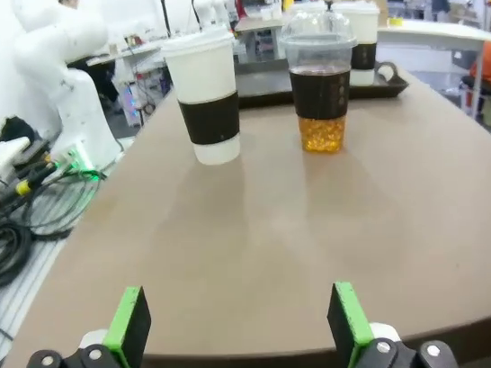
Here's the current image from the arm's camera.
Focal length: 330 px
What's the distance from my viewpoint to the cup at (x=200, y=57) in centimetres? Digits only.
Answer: 33.0
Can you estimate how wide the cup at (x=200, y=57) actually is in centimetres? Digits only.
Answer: 7.0
